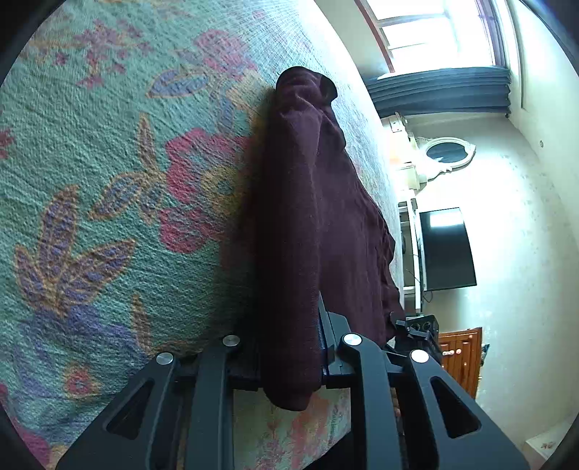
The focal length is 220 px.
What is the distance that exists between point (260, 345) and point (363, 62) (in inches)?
121.92

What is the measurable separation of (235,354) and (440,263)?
196.8 cm

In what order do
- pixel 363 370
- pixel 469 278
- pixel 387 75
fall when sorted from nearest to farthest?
pixel 363 370
pixel 469 278
pixel 387 75

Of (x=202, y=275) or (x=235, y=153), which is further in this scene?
(x=235, y=153)

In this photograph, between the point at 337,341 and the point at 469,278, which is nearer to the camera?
the point at 337,341

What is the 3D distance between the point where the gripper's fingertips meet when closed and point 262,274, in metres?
0.05

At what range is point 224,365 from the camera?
6.2cm

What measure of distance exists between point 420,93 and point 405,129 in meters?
0.60

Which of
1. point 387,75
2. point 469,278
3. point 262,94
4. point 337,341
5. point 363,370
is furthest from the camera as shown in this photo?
point 387,75

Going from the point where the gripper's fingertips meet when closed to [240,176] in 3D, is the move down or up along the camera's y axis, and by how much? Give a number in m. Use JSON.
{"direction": "up", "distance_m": 0.066}

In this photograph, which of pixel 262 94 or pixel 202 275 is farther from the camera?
pixel 262 94

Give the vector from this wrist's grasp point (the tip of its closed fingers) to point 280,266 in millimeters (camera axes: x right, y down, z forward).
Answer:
(-3, -26, -48)

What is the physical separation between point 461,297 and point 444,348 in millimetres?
630

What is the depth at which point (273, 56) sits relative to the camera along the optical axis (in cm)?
15.5

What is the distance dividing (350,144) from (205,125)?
32.5cm

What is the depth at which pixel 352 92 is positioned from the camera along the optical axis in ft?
1.76

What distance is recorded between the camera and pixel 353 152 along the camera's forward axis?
0.36 m

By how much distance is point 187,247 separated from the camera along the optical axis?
7.1 cm

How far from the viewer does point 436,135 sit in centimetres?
229.4

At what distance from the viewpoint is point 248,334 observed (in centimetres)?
8.3

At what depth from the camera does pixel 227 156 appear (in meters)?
0.09

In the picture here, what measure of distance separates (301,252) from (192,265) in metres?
0.04

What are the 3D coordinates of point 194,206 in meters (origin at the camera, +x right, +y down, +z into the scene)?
(-0.035, -0.013, 0.075)

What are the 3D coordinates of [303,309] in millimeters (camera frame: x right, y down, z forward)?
(5, 24, 78)

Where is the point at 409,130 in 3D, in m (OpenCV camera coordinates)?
(1.618, -1.518, 2.393)

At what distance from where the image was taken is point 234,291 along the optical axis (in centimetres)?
8.9

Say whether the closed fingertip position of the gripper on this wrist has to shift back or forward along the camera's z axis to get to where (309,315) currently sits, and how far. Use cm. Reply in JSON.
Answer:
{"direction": "back", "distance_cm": 5.2}
